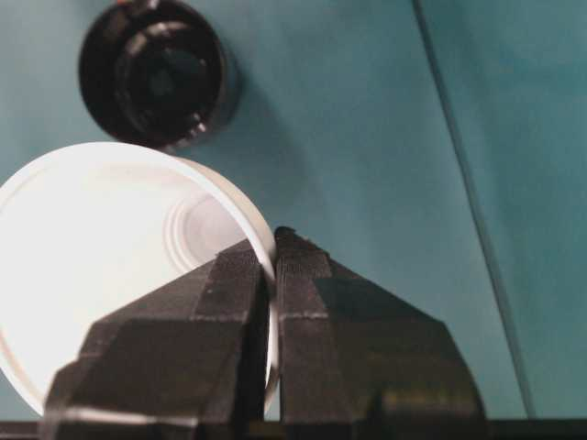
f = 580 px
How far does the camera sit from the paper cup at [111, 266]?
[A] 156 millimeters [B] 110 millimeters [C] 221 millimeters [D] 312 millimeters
A
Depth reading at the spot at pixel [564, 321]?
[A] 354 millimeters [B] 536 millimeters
A
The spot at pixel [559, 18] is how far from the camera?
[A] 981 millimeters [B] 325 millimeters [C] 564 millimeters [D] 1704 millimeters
B
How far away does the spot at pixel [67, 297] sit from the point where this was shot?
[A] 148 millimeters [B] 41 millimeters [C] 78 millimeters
A
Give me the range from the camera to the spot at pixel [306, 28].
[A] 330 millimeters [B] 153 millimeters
A
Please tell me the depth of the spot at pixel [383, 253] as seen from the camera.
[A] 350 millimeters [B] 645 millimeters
A
